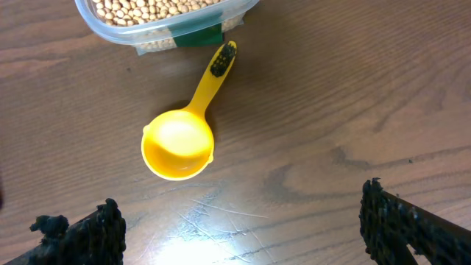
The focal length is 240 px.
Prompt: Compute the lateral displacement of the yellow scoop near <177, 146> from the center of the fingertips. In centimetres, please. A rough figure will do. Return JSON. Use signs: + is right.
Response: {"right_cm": -5}

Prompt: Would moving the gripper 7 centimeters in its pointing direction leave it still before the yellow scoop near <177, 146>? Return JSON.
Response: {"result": true}

